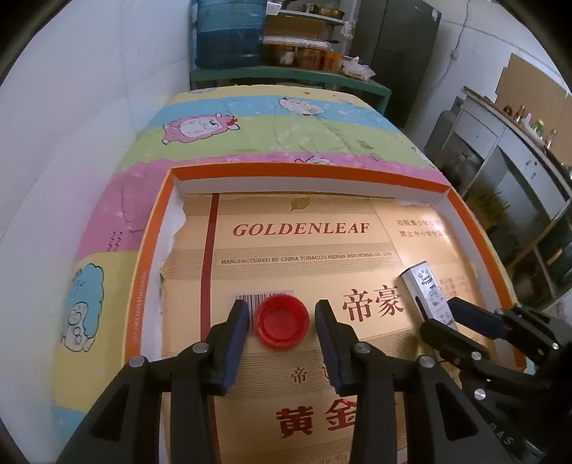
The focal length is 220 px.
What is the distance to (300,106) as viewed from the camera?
354 millimetres

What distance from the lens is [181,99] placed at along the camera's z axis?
371 mm

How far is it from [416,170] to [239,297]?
30.6 centimetres

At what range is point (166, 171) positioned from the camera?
0.667 ft

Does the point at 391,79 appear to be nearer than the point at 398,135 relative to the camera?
No

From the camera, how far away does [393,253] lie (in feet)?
0.548

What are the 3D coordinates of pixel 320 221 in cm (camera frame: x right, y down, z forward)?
(3.0, -2.3, 17.8)

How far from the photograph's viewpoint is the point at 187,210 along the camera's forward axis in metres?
0.171

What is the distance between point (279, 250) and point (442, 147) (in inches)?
59.52

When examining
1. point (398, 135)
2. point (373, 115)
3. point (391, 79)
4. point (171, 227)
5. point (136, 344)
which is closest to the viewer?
point (136, 344)

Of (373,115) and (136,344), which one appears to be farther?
(373,115)

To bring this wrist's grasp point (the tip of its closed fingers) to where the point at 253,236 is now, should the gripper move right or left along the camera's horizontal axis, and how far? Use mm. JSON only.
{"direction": "left", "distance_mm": 22}

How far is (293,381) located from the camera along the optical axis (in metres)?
0.107

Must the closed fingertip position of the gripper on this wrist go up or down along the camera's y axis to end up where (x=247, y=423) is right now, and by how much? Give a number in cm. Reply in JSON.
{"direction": "down", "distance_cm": 6.1}

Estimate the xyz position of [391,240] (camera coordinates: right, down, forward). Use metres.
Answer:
(0.094, -0.008, 0.176)

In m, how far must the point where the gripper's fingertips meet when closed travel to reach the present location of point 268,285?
0.017

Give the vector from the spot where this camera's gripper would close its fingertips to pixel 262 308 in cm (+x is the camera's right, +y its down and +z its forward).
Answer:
(-1.1, -0.2, -1.2)

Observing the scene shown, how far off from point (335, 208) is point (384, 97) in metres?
0.892

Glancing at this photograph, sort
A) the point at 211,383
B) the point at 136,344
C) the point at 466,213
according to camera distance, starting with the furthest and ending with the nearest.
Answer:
the point at 466,213 > the point at 136,344 > the point at 211,383

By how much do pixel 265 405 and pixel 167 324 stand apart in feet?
0.243

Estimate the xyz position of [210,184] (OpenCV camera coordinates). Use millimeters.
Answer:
(-62, -55, 175)

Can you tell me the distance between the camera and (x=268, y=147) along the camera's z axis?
244 mm

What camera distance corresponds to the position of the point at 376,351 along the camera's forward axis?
74 millimetres

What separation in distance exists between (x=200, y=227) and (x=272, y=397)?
0.129 meters

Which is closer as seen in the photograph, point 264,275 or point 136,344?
point 136,344

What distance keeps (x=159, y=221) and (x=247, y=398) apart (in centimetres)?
12.7

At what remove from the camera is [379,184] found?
195 mm
